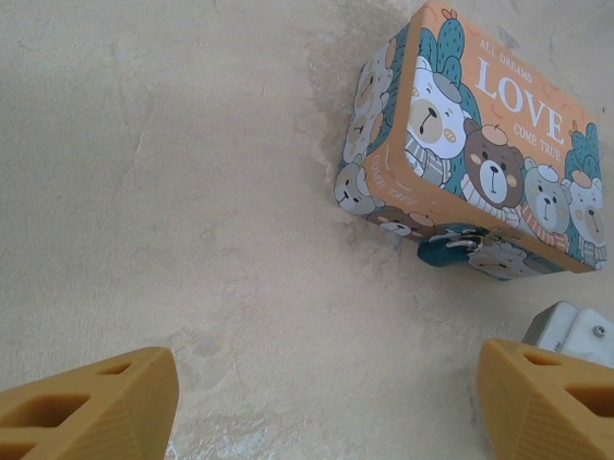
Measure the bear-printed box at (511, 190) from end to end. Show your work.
Actual size ≈ 20.5 cm
Edges: (358, 80), (606, 259)
Size in the image = sqrt((606 - 358)^2 + (259 - 80)^2) = 306 px
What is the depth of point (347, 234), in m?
0.27
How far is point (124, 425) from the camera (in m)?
0.07
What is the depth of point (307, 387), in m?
0.23
